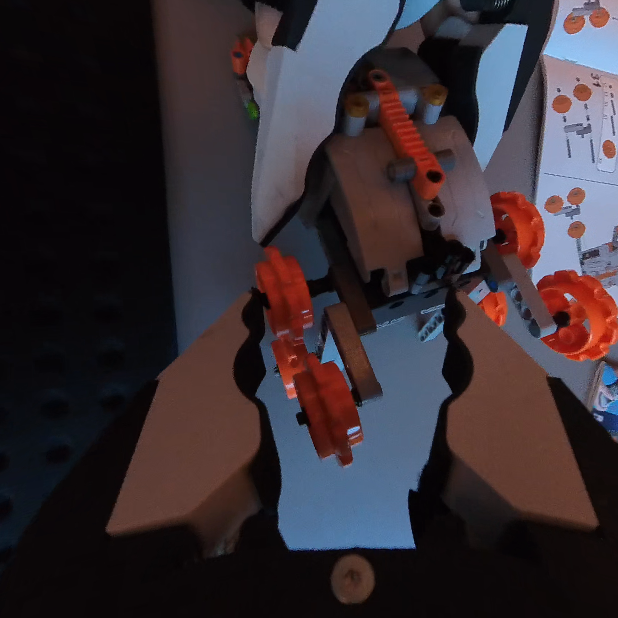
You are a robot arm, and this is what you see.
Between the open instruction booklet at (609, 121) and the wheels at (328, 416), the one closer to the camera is the wheels.
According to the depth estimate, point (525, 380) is 8.2cm from the camera.
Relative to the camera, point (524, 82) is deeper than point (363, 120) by 2.1cm.
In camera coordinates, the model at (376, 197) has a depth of 12.9cm.
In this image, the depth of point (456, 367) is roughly 9.6cm.
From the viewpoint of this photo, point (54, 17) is 18.4cm away.
